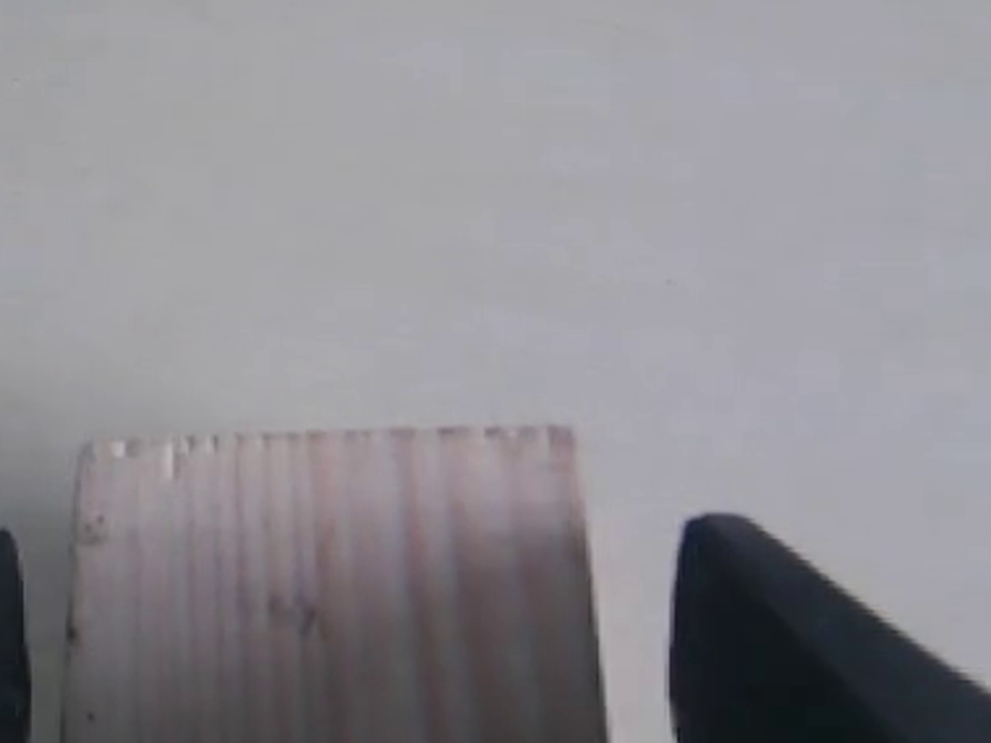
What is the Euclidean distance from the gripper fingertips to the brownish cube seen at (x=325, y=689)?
~12 millimeters
